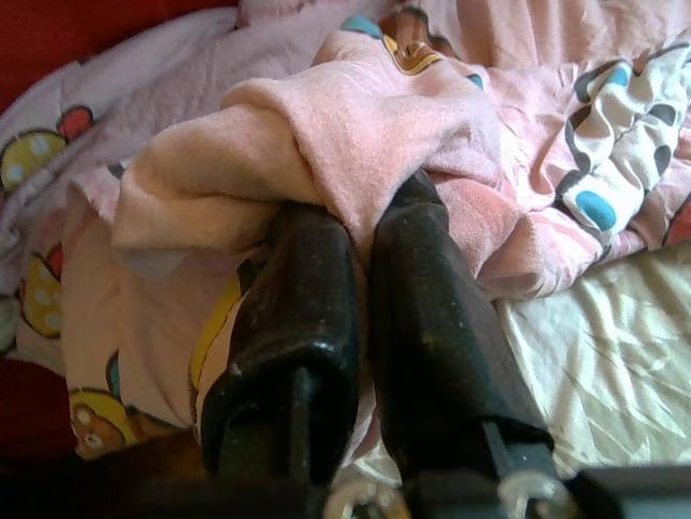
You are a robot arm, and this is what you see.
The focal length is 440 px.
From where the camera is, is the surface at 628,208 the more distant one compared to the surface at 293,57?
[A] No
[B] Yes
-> [A] No
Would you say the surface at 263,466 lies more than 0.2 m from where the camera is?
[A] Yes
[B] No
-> [B] No
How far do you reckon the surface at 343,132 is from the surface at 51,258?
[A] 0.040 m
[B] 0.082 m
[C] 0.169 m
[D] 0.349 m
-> [D] 0.349 m
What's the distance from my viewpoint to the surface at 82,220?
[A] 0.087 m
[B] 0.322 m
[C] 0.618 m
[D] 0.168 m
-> [B] 0.322 m
